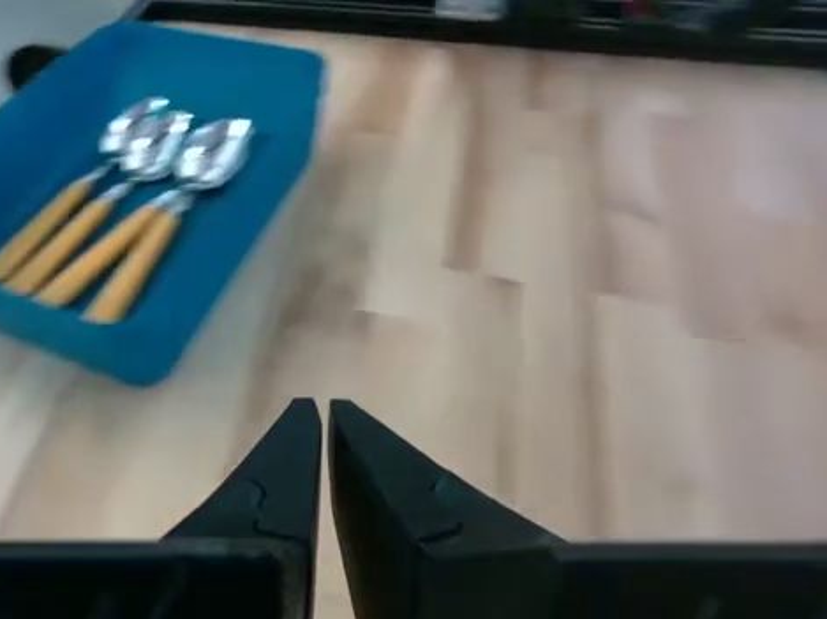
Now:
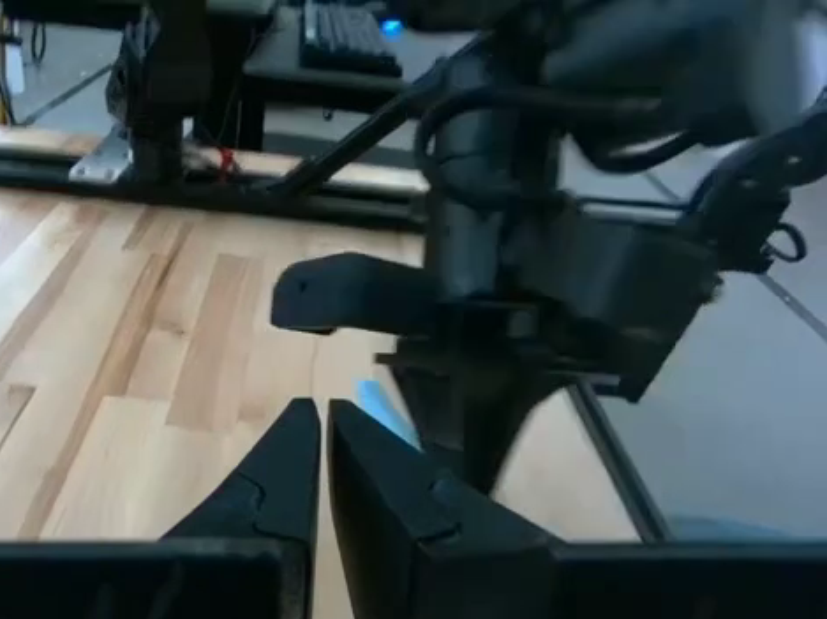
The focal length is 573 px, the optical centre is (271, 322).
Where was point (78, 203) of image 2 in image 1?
[446, 50]
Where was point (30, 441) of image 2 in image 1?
[543, 344]
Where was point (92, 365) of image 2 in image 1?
[566, 256]
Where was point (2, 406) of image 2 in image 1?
[494, 301]
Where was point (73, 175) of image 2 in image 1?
[440, 12]
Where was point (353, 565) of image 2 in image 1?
on the gripper
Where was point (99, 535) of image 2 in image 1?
[673, 458]
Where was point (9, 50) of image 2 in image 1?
out of view
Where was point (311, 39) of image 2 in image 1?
out of view
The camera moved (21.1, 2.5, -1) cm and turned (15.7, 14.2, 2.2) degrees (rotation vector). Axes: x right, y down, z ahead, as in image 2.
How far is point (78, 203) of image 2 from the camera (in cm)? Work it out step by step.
Match in image 1: (446, 50)
Lens distortion: small
Without the rotation = (446, 50) rotated by (-15.7, -14.2, -2.2) degrees = (284, 228)
Disparity in x = 284 - 78 = 206 px
Pixels from centre = 284 - 271 = 13 px
Depth = (focal length · move right - pixels from centre · move ahead) / disparity = (573 · 21.1 - 13 · (-1)) / 206 = (12090.3 - (-13)) / 206 = 12103.3 / 206 = 58.8 cm
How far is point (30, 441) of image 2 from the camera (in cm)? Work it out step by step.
Match in image 1: (543, 344)
Lens distortion: small
Without the rotation = (543, 344) rotated by (-15.7, -14.2, -2.2) degrees = (395, 491)
Disparity in x = 395 - 30 = 365 px
Pixels from centre = 395 - 271 = 124 px
Depth = (focal length · move right - pixels from centre · move ahead) / disparity = (573 · 21.1 - 124 · (-1)) / 365 = (12090.3 - (-124)) / 365 = 12214.3 / 365 = 33.5 cm
